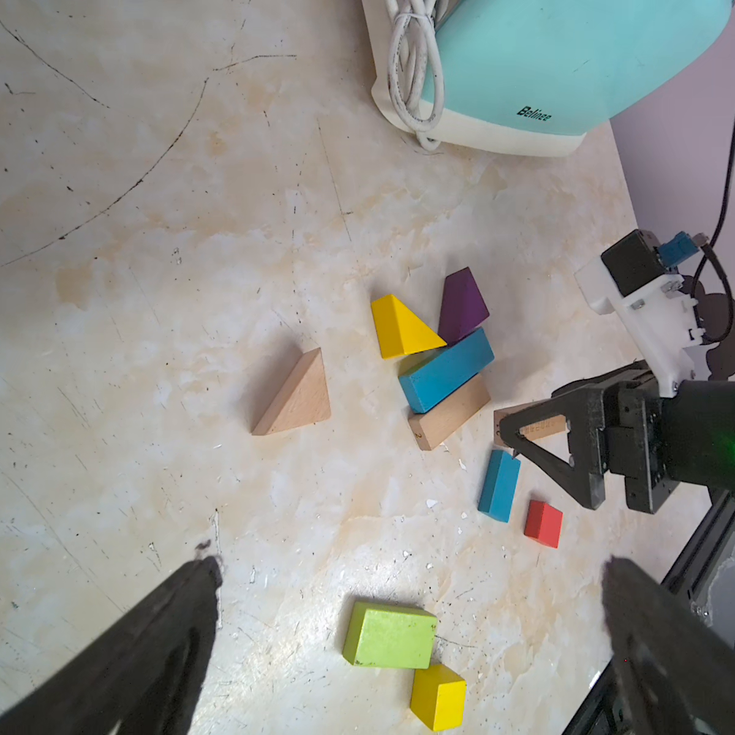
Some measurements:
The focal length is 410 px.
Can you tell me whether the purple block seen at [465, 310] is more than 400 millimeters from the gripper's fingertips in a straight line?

nope

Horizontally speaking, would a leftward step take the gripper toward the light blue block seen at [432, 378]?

nope

